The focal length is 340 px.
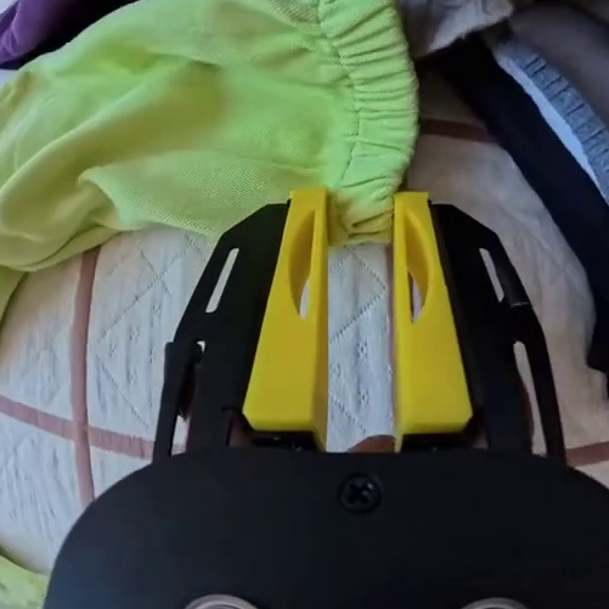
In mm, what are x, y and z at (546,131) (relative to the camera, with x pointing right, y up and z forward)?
(138, 96, 143)

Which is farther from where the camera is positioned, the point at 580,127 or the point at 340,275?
the point at 340,275

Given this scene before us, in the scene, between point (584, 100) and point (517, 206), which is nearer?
point (584, 100)

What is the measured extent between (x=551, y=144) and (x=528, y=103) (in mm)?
28

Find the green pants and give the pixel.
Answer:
[148, 130]

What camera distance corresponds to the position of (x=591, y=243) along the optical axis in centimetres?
14.8

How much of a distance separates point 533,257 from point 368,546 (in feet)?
0.639

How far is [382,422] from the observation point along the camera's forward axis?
177 mm

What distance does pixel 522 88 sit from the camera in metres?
0.142

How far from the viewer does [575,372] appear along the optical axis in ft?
0.547

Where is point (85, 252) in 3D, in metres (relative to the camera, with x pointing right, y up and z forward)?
(-0.149, 0.028, 0.206)

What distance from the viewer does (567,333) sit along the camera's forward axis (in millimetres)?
169

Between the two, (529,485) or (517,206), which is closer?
(529,485)

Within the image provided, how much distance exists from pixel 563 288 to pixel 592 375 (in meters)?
0.062

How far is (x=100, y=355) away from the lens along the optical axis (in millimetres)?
198

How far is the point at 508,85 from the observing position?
15.0cm

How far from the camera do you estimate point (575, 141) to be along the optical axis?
12.3cm

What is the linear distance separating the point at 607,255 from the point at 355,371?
0.523 feet
